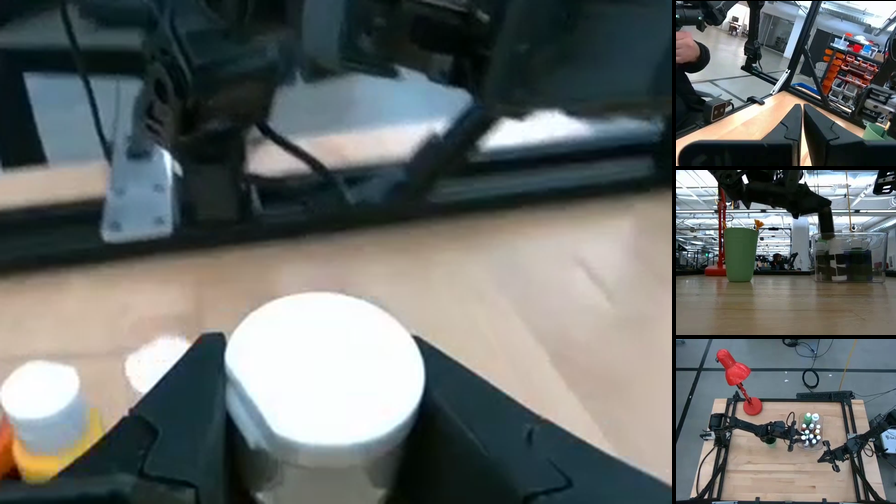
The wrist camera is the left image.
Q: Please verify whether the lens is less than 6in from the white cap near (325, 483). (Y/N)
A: Y
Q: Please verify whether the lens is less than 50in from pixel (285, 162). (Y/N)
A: Y
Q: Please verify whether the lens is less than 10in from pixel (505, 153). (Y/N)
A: N
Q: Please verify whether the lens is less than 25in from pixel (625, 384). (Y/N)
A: Y
